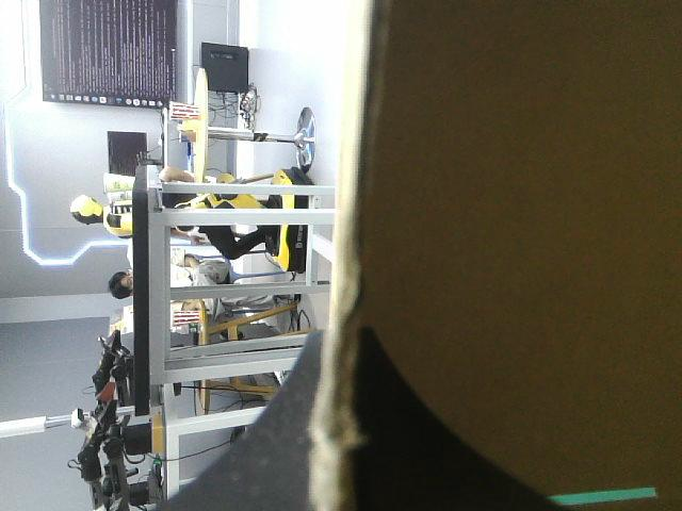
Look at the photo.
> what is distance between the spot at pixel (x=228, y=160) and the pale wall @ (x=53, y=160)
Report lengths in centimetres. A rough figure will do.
Estimated: 143 centimetres.
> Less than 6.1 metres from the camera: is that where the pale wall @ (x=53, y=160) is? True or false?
True.
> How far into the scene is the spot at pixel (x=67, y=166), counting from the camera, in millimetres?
Close to 4507 millimetres.
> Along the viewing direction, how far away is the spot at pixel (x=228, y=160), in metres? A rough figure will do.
4.72 metres, roughly.
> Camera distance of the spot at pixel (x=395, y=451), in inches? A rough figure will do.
Looks like 3 inches.
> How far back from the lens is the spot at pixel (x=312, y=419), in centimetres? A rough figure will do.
Roughly 8 centimetres.
